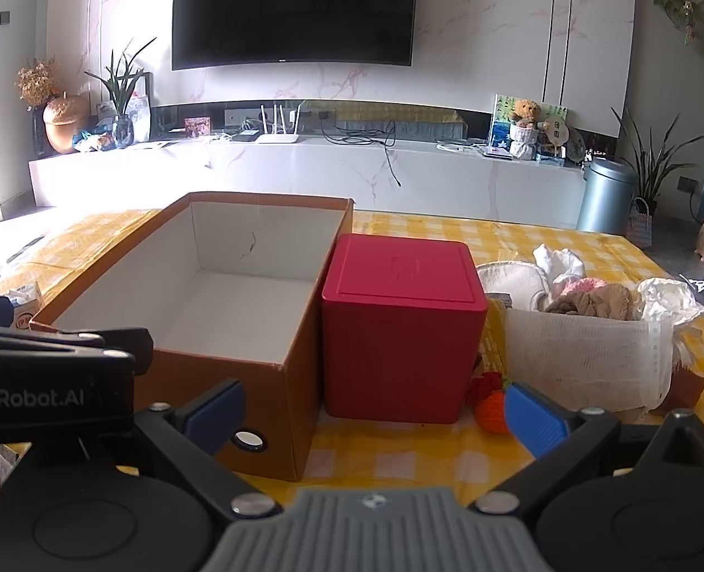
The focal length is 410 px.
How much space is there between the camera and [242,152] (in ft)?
6.067

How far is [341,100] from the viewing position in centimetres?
194.2

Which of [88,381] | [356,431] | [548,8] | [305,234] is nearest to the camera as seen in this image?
[88,381]

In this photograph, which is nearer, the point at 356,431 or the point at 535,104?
the point at 356,431

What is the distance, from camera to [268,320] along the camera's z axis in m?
0.453

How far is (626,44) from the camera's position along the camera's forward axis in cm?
156.8

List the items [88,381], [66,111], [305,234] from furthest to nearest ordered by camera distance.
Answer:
[66,111]
[305,234]
[88,381]

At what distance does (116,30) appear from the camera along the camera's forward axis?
1.782 metres

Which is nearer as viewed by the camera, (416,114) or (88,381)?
(88,381)

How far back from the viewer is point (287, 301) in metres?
0.488

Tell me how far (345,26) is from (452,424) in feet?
6.121

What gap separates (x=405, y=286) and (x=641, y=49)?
2.377 m

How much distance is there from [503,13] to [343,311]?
2034 millimetres

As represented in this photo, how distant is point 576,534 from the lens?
4.5cm

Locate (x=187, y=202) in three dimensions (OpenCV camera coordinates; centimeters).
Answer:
(-20.7, -10.4, 48.8)

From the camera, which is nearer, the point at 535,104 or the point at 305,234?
the point at 305,234

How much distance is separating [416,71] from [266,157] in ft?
2.749

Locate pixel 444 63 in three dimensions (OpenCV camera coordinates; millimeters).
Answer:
(438, -1086, 1787)

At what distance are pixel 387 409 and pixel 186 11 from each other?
84.94 inches

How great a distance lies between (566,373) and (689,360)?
0.119 m

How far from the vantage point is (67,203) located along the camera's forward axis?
2.048 metres

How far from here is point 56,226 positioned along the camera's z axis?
1793mm

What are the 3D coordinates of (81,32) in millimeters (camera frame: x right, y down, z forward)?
(-1687, -1532, 1782)
